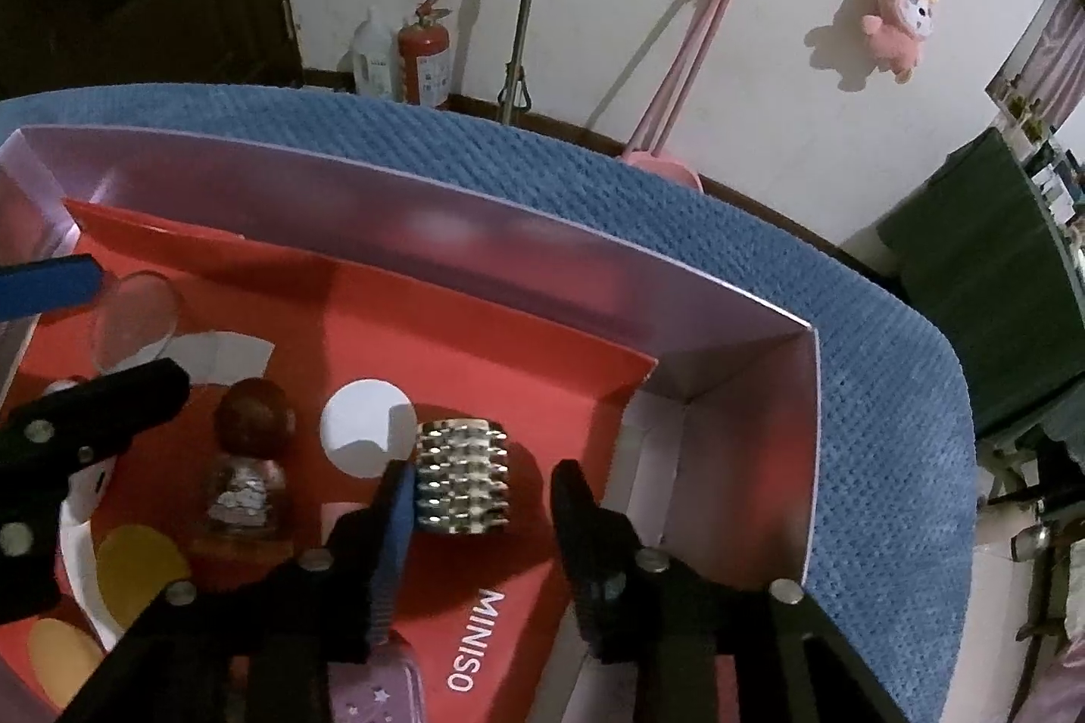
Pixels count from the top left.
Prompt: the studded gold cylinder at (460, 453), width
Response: About 24 mm.

